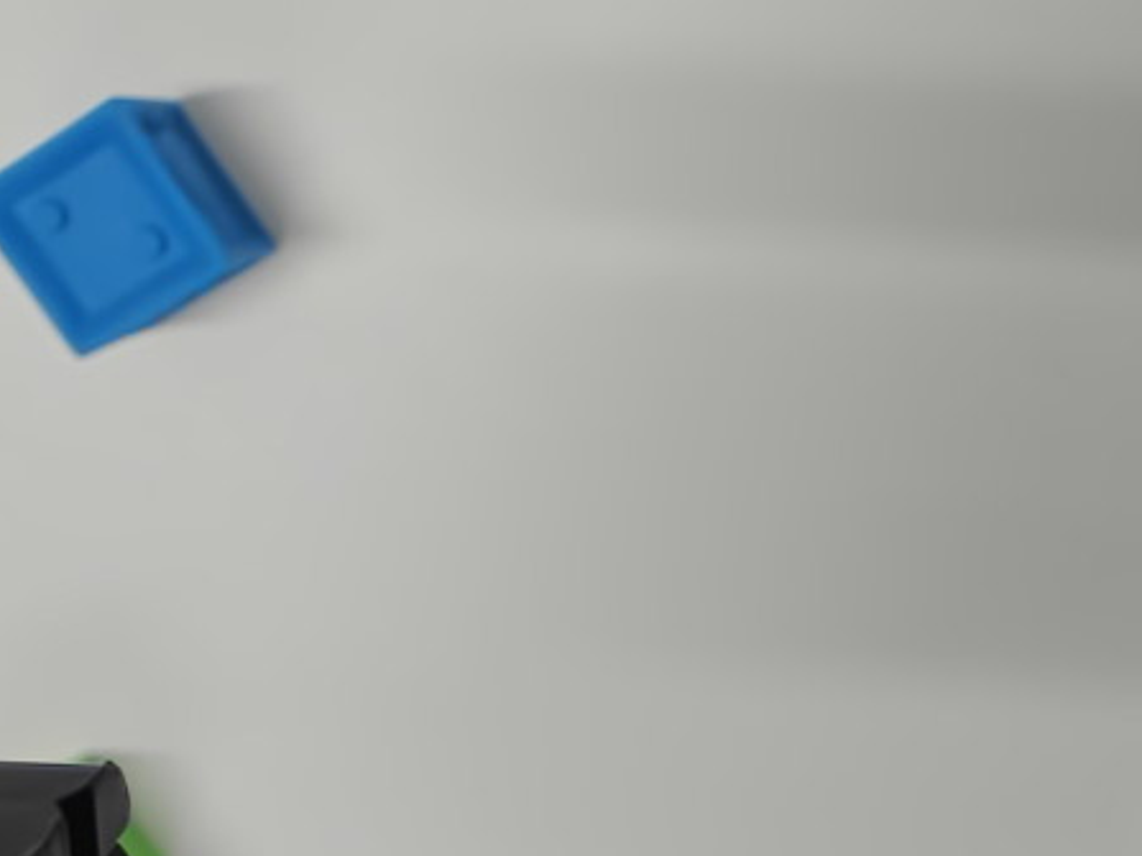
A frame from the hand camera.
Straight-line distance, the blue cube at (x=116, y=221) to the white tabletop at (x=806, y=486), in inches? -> 9
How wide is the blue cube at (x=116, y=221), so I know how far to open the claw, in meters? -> 0.07
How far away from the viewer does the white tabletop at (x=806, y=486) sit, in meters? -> 0.44
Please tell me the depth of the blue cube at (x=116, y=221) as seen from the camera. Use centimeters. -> 37
